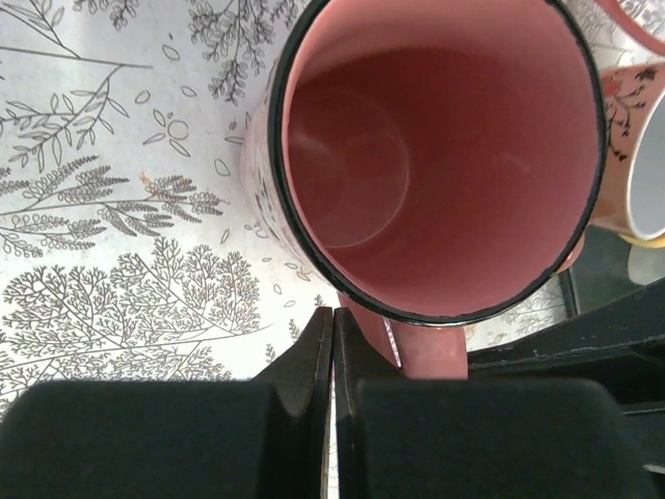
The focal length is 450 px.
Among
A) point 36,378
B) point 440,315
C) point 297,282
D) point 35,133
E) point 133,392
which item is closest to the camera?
point 133,392

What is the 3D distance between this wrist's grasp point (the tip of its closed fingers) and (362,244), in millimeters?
54

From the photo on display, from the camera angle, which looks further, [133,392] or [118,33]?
[118,33]

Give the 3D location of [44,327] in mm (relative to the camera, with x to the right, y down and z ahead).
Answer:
(-117, 32, 182)

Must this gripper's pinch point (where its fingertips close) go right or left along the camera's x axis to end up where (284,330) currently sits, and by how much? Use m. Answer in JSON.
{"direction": "left", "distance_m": 0.028}

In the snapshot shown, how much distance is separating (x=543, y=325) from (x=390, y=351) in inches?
12.67

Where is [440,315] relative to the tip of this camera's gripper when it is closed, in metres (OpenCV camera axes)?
(0.025, -0.004, -0.040)

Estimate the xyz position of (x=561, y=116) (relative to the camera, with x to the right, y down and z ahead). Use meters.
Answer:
(0.064, -0.037, 0.123)

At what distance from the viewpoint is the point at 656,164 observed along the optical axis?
0.780 feet

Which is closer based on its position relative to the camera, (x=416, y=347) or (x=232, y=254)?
(x=416, y=347)

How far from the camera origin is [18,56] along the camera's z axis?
153mm

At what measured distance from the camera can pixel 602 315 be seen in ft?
0.422

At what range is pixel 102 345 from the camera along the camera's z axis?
0.197 m

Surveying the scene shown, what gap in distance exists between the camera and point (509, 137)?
0.140 m

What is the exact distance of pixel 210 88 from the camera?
0.188m

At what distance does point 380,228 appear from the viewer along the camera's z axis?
0.652ft

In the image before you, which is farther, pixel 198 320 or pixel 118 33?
pixel 198 320

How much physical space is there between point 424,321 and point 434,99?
0.292 feet

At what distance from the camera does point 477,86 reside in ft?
0.461

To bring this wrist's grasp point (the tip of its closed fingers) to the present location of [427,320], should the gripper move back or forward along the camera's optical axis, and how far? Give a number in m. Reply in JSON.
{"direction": "back", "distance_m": 0.042}

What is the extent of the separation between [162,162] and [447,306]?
0.436 feet

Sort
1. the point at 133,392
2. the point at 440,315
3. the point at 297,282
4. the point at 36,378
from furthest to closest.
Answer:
1. the point at 297,282
2. the point at 36,378
3. the point at 440,315
4. the point at 133,392

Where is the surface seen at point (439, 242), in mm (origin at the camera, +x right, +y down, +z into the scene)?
(38, -2, 159)

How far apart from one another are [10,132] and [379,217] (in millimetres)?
143

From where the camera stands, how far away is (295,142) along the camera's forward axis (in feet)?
0.654

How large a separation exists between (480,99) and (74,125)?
0.478 feet
